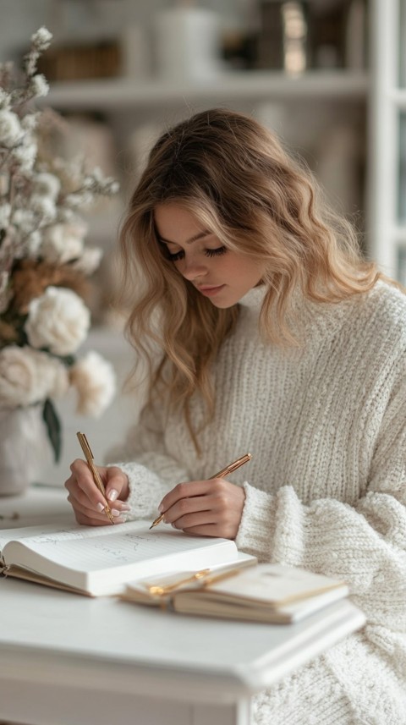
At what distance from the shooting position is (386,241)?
9.10 feet

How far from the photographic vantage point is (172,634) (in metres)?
0.90

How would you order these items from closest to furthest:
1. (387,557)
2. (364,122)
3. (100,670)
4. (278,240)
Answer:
(100,670)
(387,557)
(278,240)
(364,122)

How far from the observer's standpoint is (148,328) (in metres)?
1.65

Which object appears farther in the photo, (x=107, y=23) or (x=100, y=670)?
(x=107, y=23)

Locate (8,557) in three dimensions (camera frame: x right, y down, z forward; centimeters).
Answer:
(-24, 24, 113)

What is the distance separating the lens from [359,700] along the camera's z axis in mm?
1146

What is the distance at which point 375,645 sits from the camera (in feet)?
4.05

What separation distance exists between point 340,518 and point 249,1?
2.28 meters

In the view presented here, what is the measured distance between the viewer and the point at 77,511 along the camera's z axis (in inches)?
54.0

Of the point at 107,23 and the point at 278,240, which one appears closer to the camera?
the point at 278,240

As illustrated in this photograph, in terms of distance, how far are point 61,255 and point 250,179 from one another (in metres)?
0.46

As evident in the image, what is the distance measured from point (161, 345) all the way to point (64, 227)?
29 centimetres

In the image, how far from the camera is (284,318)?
1.49 meters

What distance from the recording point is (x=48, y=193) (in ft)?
5.45

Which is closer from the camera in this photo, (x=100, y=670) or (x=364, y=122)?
(x=100, y=670)

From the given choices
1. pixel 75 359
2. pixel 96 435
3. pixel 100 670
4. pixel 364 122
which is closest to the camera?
pixel 100 670

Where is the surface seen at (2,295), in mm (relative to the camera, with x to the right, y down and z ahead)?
(-356, -119, 1660)

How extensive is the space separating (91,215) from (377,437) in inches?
75.9

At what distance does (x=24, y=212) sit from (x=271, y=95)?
4.79ft

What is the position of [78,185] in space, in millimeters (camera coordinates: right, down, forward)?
(-236, -335, 1767)

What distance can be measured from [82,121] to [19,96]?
1.68 m

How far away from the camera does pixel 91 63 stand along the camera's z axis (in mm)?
3074
